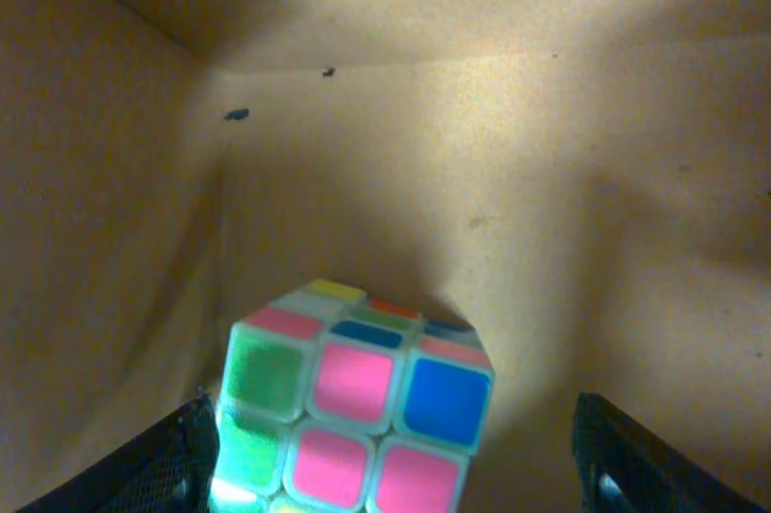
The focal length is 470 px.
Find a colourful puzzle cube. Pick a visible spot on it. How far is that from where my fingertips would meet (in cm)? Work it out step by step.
Where the fingertips would meet: pixel (381, 423), depth ~ 9.5 cm
Colourful puzzle cube: pixel (349, 370), depth ~ 9.8 cm
Forward = object depth - fingertip depth = 9.8 - 9.5 = 0.3 cm
Right of the fingertips ~ -0.7 cm
Down from the fingertips ~ -1.0 cm
Distance = sqrt(forward**2 + right**2 + down**2) = sqrt(0.3**2 + (-0.7)**2 + (-1.0)**2) = 1.3 cm
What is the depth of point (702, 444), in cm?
13.7
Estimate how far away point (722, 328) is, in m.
0.136
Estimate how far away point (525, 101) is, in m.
0.151
